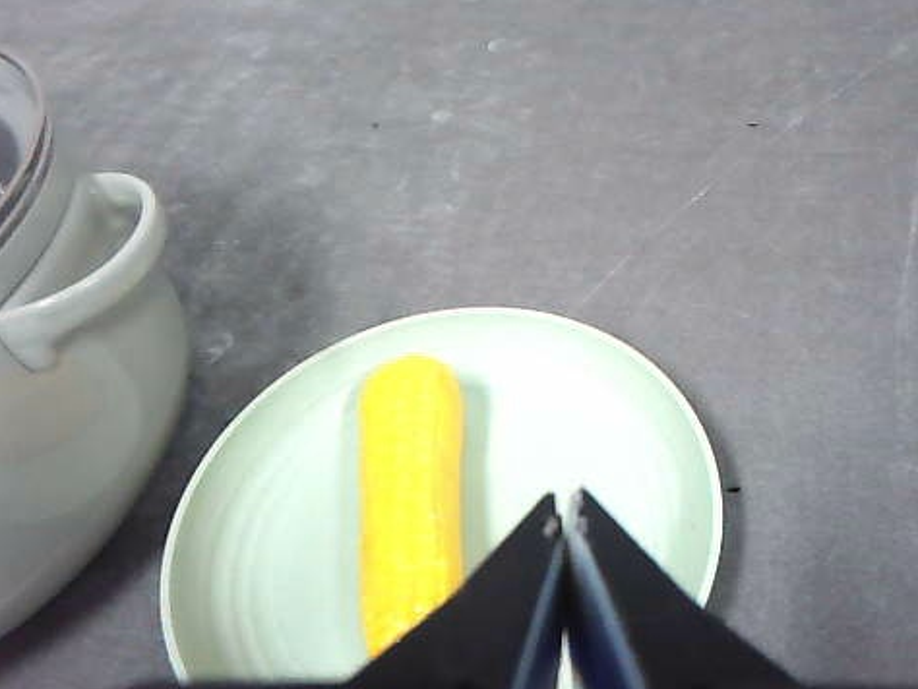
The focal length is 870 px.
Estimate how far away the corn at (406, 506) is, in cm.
30.7
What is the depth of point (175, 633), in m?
0.297
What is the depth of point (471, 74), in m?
0.566
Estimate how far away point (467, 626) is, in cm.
8.8
